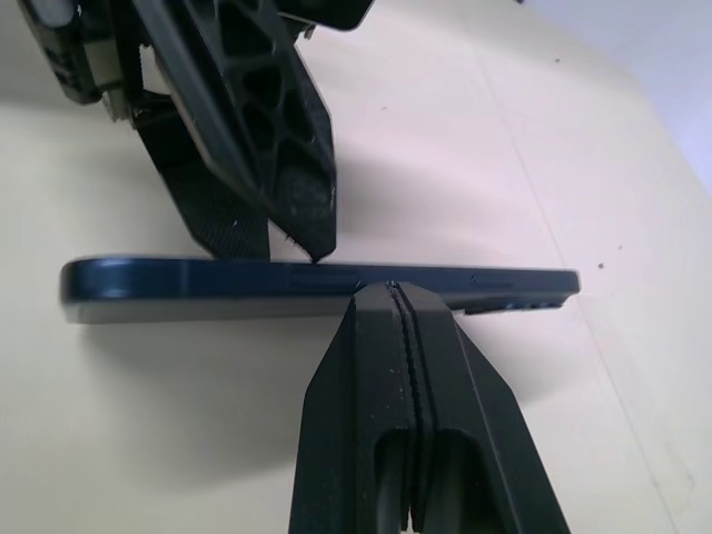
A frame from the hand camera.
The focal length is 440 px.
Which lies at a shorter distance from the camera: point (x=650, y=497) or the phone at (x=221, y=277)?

Of point (x=650, y=497) and the phone at (x=221, y=277), the shallower in depth is the phone at (x=221, y=277).

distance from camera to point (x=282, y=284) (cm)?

The distance from the camera to point (x=282, y=284) is 9.5 centimeters.

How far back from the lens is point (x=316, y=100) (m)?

Point (x=316, y=100) lies at roughly 0.092 meters from the camera.

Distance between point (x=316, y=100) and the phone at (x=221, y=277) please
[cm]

In the real scene, point (x=316, y=100) and the phone at (x=221, y=277) are separated by 4.2 centimeters, point to point.

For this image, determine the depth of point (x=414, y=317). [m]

Measured from the camera, point (x=414, y=317) is 0.075 meters away.

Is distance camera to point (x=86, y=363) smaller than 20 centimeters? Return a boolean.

true

